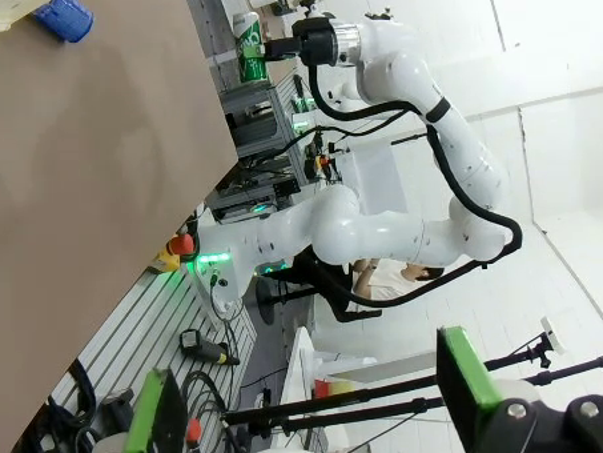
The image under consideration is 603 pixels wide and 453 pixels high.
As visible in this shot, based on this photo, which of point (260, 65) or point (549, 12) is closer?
point (260, 65)

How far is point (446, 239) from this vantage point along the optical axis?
1.03m

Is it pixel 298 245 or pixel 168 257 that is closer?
pixel 168 257

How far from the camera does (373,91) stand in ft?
2.99

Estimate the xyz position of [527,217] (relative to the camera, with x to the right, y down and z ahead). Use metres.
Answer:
(2.239, -0.090, 4.411)

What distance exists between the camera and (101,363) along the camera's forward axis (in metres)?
0.70

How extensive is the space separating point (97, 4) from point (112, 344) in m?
0.56

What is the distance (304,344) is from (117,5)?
3.555 ft

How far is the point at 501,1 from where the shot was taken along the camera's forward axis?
3674 millimetres

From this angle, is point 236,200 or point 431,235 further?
point 236,200

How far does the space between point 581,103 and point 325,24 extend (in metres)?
4.02

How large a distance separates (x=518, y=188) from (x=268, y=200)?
2606mm

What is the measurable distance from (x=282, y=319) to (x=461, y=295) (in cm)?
152.5

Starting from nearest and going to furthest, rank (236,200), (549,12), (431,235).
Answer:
(431,235) < (236,200) < (549,12)

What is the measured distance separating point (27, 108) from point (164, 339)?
545 millimetres

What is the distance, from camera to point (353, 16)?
396.9 centimetres

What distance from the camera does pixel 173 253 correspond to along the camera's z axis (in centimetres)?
90.5

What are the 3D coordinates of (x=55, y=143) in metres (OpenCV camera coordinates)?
(-0.302, -0.103, 0.534)

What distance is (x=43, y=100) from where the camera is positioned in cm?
52.1

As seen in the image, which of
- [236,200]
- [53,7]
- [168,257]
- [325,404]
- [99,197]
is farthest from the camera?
[236,200]

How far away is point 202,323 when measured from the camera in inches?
42.08

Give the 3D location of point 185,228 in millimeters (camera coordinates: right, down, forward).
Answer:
(-262, 4, 1069)

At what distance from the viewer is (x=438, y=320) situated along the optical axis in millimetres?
3720
